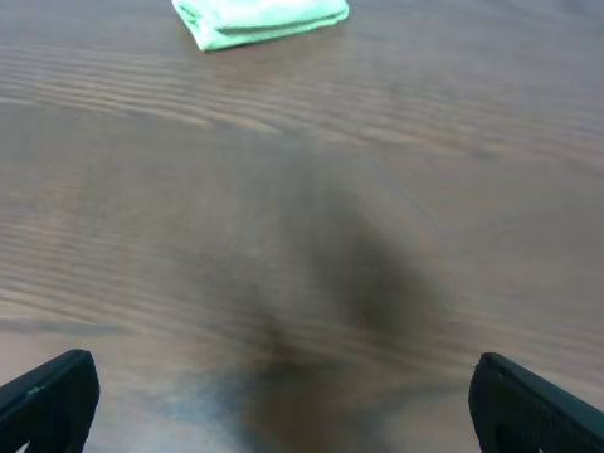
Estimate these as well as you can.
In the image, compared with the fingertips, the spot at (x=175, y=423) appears lower.
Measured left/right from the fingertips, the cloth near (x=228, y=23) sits 1.9 inches to the left.
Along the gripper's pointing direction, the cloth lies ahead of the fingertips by 13.7 inches.
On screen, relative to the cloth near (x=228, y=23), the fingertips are lower.
